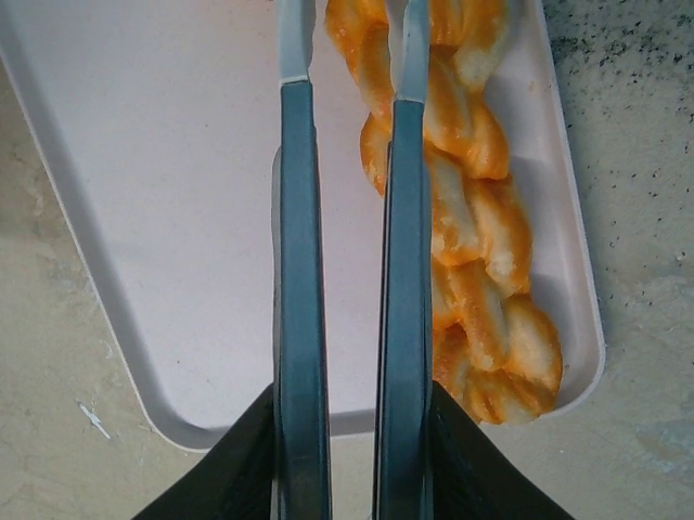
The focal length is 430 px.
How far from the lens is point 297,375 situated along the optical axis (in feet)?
0.260

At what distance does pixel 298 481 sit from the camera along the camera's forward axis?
76 millimetres

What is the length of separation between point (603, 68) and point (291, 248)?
174mm

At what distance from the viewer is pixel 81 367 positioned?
0.296m

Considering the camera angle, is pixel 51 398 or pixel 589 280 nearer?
pixel 589 280

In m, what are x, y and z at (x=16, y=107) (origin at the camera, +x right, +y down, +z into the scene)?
(-0.203, -0.092, 0.258)

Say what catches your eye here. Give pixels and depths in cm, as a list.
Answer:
- pale-pink tray [174,217]: 24.6 cm
- twisted roll [477,228]: 18.4 cm

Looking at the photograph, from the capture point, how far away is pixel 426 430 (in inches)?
3.20

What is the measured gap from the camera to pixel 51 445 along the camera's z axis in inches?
12.74

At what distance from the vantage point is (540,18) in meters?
0.177

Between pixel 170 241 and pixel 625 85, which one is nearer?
pixel 625 85

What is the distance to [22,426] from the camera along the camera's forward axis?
326 mm

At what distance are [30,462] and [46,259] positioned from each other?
0.177 m

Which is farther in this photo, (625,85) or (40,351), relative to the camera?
(40,351)

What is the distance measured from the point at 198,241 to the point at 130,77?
9.7 centimetres

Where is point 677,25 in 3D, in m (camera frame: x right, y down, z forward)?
(0.134, -0.094, 0.171)

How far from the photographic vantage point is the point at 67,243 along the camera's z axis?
273mm

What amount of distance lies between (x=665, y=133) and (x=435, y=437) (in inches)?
7.12
